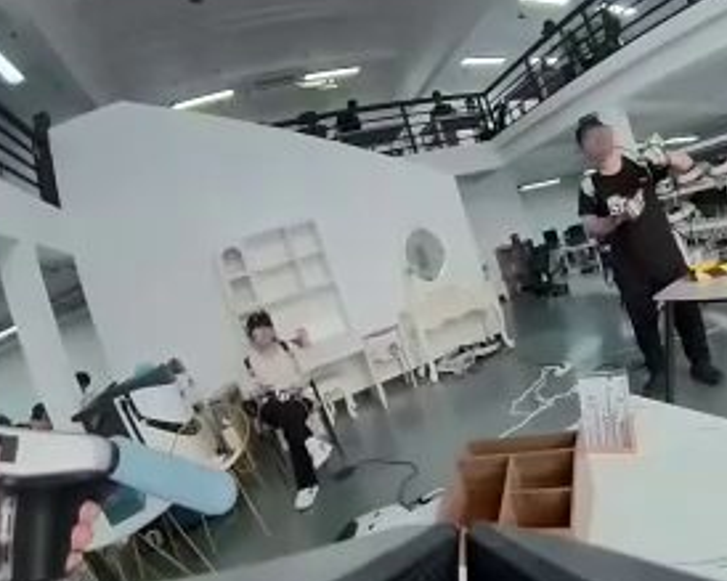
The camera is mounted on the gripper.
What's the depth to the point at column 627, row 513? -> 1.4 ft.
How far is the point at column 274, row 338 located from the point at column 155, row 35? -> 18.2 ft.
distance from camera to the point at column 232, row 165? -> 13.0 ft.
Of the two, the point at column 274, row 338 and the point at column 619, row 75, which one is farther back? -> The point at column 619, row 75.
From where this photo was taken, how far away is the point at column 553, row 208? -> 18.3 ft.
Taking depth into account, what's the distance between the point at column 553, row 208 and the point at column 619, row 75? -> 7.7 ft.
Camera-to-point at column 240, row 364 range? -> 12.4 ft.
Looking at this photo, what's the depth of the point at column 155, row 35? -> 18.2 ft.
